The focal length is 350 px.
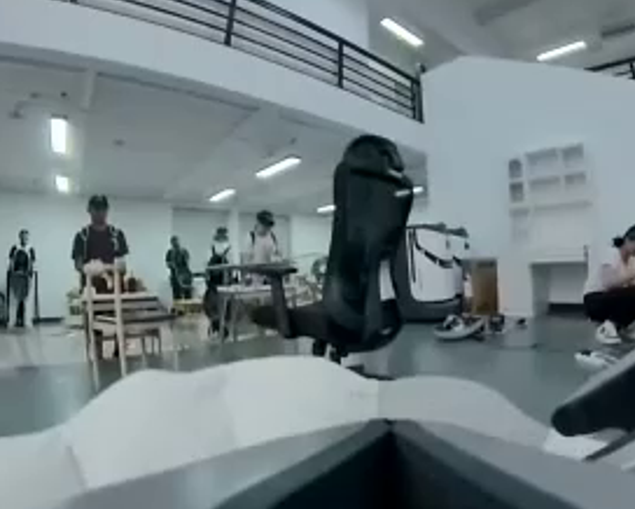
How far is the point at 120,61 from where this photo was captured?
254.9 centimetres

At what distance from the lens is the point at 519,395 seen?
1343 mm

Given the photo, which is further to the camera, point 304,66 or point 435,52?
point 435,52

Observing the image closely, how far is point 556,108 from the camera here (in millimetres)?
3191

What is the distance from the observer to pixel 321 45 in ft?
13.221

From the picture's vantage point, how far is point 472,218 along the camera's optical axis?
159.99 inches

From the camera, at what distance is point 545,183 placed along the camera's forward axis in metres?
3.292

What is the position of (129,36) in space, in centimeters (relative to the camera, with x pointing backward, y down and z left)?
(-259.5, -177.4, 163.3)

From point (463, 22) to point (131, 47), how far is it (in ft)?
19.894

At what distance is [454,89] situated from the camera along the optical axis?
4352mm

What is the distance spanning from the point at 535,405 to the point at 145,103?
426.3 cm

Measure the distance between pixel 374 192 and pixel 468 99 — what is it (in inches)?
152.03

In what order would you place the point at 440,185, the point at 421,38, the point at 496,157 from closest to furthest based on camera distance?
1. the point at 496,157
2. the point at 440,185
3. the point at 421,38

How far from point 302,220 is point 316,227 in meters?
0.422

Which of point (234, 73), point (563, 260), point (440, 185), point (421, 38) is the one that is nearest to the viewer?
point (563, 260)

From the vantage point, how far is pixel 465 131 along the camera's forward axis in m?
4.185

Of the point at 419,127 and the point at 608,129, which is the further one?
the point at 419,127

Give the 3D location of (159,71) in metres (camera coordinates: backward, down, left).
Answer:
(-2.745, -1.508, 1.369)

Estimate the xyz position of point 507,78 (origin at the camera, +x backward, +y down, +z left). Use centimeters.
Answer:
(-367.4, -225.2, -229.5)

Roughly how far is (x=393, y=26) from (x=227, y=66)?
4.762 m

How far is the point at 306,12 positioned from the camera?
3940mm

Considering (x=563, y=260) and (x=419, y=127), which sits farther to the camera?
(x=419, y=127)

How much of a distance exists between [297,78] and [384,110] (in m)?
1.332
